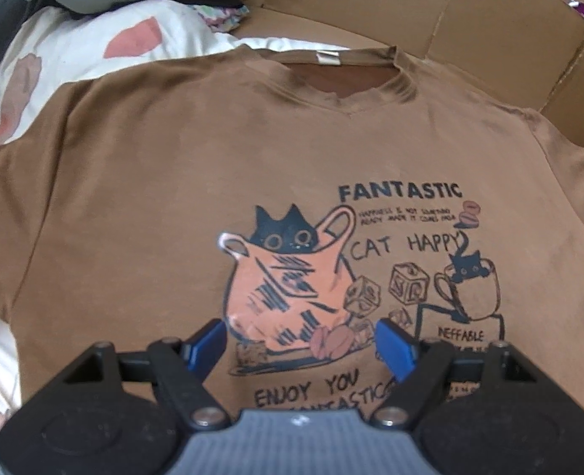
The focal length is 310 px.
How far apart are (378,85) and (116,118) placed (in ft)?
0.835

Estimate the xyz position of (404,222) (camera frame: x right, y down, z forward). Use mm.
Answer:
(83, -11, 219)

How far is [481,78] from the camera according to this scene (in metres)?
0.358

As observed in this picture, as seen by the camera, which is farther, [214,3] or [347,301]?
[214,3]

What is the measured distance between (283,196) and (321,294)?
7.4 centimetres

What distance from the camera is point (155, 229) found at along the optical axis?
0.198m

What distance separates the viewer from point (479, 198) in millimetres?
238

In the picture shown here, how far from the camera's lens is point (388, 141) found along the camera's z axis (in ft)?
0.837

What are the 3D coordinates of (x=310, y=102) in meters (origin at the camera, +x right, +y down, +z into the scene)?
(0.016, -0.124, 0.265)

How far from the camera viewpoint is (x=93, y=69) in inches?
9.54

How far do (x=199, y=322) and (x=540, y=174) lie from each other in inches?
14.69

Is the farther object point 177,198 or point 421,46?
point 421,46

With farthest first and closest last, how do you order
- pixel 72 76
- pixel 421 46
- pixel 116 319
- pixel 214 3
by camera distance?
pixel 421 46, pixel 214 3, pixel 72 76, pixel 116 319

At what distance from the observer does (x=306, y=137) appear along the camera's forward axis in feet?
0.806

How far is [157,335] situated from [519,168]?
0.367m

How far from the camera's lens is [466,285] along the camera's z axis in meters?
0.200

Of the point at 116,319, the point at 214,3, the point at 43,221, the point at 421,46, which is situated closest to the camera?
the point at 116,319

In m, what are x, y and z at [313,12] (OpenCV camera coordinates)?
(0.033, -0.378, 0.421)

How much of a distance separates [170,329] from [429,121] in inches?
11.42

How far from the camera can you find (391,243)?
210 millimetres

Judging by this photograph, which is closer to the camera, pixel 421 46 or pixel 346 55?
pixel 346 55

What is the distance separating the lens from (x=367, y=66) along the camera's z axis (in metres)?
0.292

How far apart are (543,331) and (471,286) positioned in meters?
0.087
